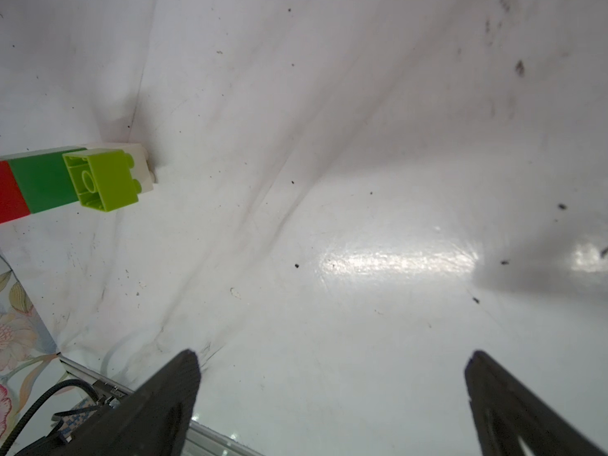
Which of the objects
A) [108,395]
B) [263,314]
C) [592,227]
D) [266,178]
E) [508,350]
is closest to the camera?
[592,227]

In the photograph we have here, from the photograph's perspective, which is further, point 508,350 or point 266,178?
point 266,178

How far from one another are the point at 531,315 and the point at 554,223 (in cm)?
3.8

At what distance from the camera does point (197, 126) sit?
167mm

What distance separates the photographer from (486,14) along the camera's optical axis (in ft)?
0.256

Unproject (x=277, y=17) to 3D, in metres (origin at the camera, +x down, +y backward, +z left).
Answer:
(-0.084, -0.115, 0.011)

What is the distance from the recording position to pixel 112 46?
7.22 inches

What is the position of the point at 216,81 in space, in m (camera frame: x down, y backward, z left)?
(-0.072, -0.146, 0.045)

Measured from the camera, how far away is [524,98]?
8.0 cm

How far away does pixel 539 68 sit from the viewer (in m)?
0.076

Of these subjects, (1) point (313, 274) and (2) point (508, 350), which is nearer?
(2) point (508, 350)

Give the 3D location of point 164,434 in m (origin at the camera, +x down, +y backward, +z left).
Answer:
(0.056, -0.089, 0.040)

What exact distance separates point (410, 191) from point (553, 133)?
50mm

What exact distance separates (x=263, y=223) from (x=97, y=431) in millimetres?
110

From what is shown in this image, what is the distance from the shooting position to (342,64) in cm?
10.8

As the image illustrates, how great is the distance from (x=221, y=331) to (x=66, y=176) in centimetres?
14.7

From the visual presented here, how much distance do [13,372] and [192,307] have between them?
651 mm

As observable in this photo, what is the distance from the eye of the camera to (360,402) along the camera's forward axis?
0.591 ft

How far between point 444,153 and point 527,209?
0.034 meters

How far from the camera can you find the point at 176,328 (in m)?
0.290

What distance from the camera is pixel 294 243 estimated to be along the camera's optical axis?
0.159 meters

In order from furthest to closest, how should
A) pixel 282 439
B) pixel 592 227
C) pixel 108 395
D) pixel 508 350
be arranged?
pixel 108 395 > pixel 282 439 > pixel 508 350 > pixel 592 227
